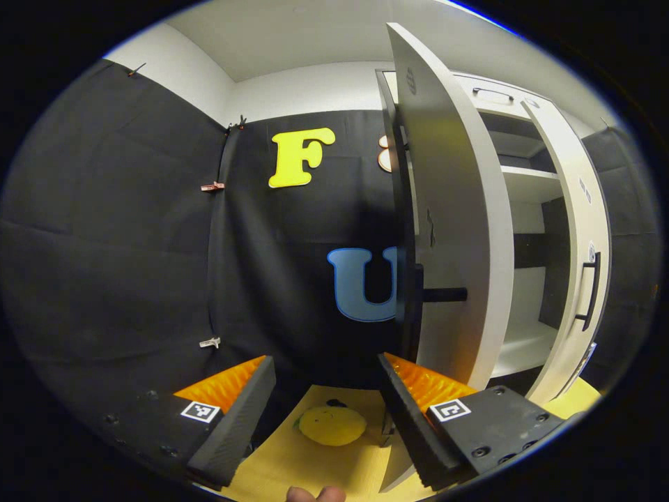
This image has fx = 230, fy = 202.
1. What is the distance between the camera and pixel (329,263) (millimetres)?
867 mm
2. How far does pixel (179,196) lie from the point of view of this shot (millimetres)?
673 mm
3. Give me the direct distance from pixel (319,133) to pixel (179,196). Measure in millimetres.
708 mm
